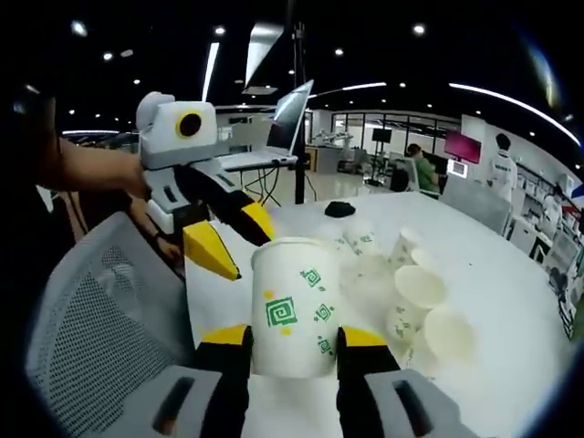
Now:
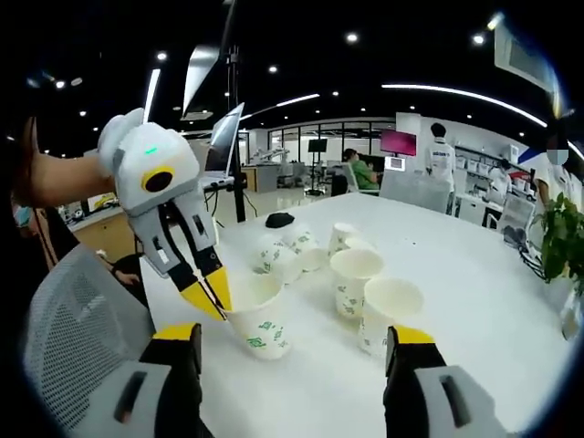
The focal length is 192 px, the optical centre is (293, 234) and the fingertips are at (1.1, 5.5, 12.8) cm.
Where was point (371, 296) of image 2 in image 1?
[430, 331]
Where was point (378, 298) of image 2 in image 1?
[435, 334]
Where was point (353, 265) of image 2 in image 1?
[420, 290]
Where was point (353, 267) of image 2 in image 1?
[419, 293]
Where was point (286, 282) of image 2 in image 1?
[339, 284]
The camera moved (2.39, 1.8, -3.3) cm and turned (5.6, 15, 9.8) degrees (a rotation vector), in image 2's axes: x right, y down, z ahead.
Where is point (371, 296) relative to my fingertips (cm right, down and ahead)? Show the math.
In image 1: (430, 331)
Lens distortion: too large to triangulate
Depth ~ 18.5 cm
Right of the camera ~ 8.3 cm
Down from the camera ~ 6.6 cm
Offset = (right, down, depth) - fingertips = (8.3, 6.6, 18.5) - (1.1, 5.5, 12.8) = (7.2, 1.1, 5.7) cm
Between the fingers? no
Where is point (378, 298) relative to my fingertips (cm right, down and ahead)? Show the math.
In image 1: (435, 334)
Lens distortion: too large to triangulate
Depth ~ 18.2 cm
Right of the camera ~ 9.0 cm
Down from the camera ~ 6.9 cm
Offset = (right, down, depth) - fingertips = (9.0, 6.9, 18.2) - (1.1, 5.5, 12.8) = (7.9, 1.4, 5.4) cm
Between the fingers? no
